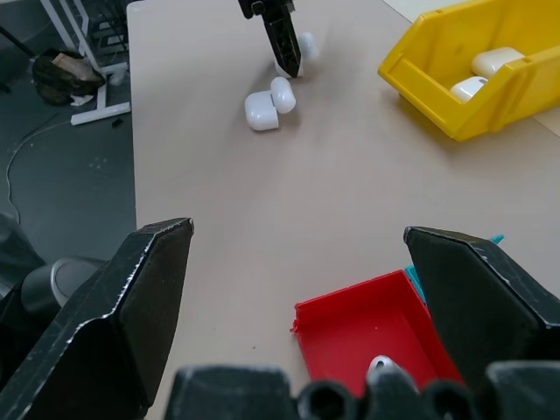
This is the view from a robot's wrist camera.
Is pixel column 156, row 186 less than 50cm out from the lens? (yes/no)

Yes.

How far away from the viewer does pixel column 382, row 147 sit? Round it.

~32cm.

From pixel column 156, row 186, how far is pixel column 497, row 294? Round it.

~30cm.

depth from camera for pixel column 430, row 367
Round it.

~20cm.

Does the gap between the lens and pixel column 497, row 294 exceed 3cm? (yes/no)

Yes.

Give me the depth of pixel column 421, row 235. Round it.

~9cm.

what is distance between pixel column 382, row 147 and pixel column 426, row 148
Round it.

~4cm.

